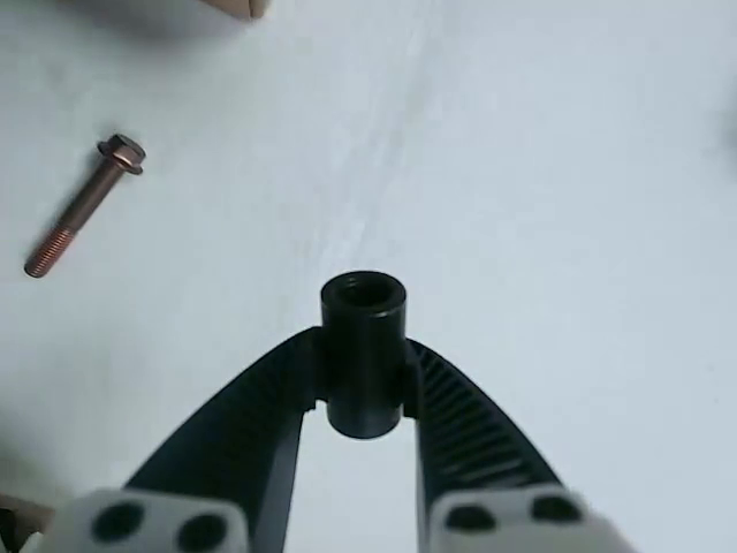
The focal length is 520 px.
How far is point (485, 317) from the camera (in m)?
0.272
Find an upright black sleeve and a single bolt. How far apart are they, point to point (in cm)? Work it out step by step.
Upright black sleeve: at (363, 328), depth: about 11.3 cm
Single bolt: at (84, 207), depth: about 22.1 cm
Offset across the image: about 12.8 cm
Depth offset = 22.1 - 11.3 = 10.8 cm
Total distance = sqrt(offset across the image^2 + depth offset^2) = sqrt(12.8^2 + 10.8^2) = 16.7 cm
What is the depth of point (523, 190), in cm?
26.2
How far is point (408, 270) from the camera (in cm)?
26.0
